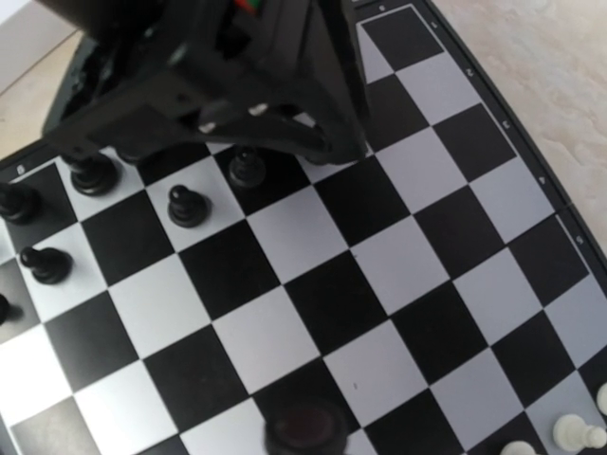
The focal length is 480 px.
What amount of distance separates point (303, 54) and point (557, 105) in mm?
198

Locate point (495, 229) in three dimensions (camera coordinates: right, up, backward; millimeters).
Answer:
(87, -1, -205)

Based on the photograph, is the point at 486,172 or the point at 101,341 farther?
the point at 486,172

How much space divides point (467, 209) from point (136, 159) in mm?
145

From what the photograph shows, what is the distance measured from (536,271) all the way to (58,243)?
0.207m

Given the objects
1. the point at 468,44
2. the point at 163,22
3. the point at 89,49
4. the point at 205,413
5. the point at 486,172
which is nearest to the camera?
the point at 163,22

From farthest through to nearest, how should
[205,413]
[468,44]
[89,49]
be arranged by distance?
[468,44] → [205,413] → [89,49]

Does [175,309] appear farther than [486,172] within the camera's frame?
No

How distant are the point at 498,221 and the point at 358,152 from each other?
0.260ft

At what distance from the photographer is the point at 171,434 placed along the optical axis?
0.175m

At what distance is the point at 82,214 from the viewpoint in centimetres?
19.4

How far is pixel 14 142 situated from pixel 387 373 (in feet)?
0.673

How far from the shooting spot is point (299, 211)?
0.659 feet

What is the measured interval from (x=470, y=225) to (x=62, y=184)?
17.9 cm

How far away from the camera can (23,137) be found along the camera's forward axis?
21.9cm

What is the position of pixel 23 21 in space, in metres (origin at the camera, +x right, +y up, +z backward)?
(-0.132, 0.099, -0.202)

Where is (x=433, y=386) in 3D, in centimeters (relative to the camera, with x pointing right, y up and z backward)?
(5.4, -6.4, -18.6)

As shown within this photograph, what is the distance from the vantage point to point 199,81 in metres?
0.090

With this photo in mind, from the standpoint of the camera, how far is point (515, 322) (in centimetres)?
19.5

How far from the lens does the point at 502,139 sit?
218 mm

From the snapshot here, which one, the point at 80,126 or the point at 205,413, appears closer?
the point at 80,126

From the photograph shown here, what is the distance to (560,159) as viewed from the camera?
0.775 ft

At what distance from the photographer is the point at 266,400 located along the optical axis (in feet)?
0.592
